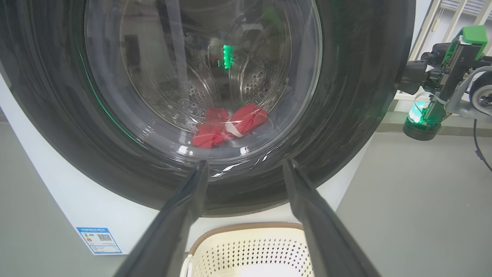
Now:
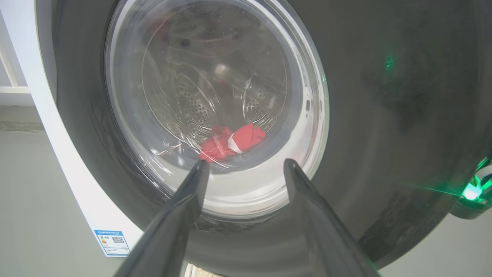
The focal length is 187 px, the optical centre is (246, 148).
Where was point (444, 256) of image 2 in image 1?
[451, 248]
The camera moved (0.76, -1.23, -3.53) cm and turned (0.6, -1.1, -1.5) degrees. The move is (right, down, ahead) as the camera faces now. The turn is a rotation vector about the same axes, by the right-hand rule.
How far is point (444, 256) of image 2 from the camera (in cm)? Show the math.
In image 1: (451, 248)
Lens distortion: too large to triangulate
Depth ≈ 59.1 cm
